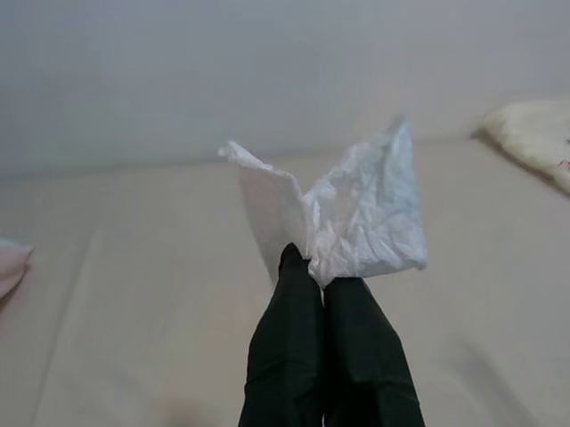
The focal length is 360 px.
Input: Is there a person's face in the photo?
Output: No, there is no face in the photo.
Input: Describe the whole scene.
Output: Two dark gripper fingers reach up from the bottom of the photo and pinch a crumpled white piece of thin material. Behind it is a pale, smooth surface that meets a bluish-grey wall. A pinkish item is partly visible at the left edge, and a cream-coloured item with some red on it is at the right edge.
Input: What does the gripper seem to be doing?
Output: Picking up a crumpled tissue
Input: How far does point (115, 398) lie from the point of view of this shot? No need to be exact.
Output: 41 centimetres
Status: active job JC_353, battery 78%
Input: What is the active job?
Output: JC_353
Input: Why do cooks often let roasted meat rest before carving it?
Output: Resting helps the meat keep more of its juices when it is cut.
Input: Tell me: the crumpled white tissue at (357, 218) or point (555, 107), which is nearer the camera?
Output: The crumpled white tissue at (357, 218)
